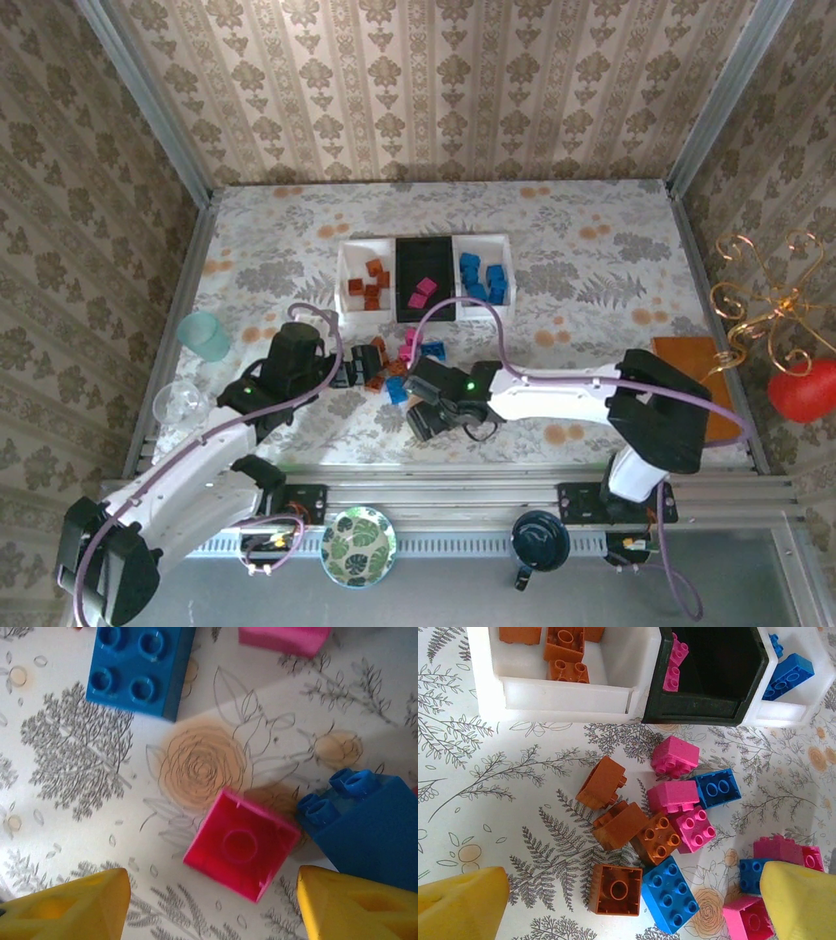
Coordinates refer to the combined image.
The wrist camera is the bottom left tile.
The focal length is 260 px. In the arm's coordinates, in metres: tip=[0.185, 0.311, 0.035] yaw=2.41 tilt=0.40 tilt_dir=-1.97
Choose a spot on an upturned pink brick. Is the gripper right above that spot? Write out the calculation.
Upturned pink brick: pixel (242, 852)
Spot straight below the gripper: (214, 877)
Gap right in the picture: about 0.010 m
Gap up in the picture: about 0.010 m
Picture right, in the arm's axes = (cos(yaw), sin(yaw)) = (cos(2.41), sin(2.41)) = (-0.744, 0.668)
Picture up, in the arm's axes = (-sin(yaw), cos(yaw)) = (-0.668, -0.744)
Move = gap right * picture right + gap up * picture up = 0.010 * (-0.744, 0.668) + 0.010 * (-0.668, -0.744) = (-0.014, -0.001) m
Goal = tip + move = (0.185, 0.311) + (-0.014, -0.001) = (0.171, 0.310) m
Length of the move = sqrt((-0.014)^2 + (-0.001)^2) = 0.014 m
Lined up (within 0.02 m)? 0.014 < 0.02, so yes
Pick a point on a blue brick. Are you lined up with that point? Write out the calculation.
Blue brick: pixel (369, 823)
Spot straight below the gripper: (214, 877)
Gap right in the picture: about 0.050 m
Gap up in the picture: about 0.024 m
Picture right, in the arm's axes = (cos(yaw), sin(yaw)) = (cos(2.41), sin(2.41)) = (-0.744, 0.668)
Picture up, in the arm's axes = (-sin(yaw), cos(yaw)) = (-0.668, -0.744)
Move = gap right * picture right + gap up * picture up = 0.050 * (-0.744, 0.668) + 0.024 * (-0.668, -0.744) = (-0.053, 0.016) m
Goal = tip + move = (0.185, 0.311) + (-0.053, 0.016) = (0.132, 0.327) m
Length of the move = sqrt((-0.053)^2 + 0.016^2) = 0.055 m
Lined up (within 0.02 m)? 0.055 >= 0.02, so no
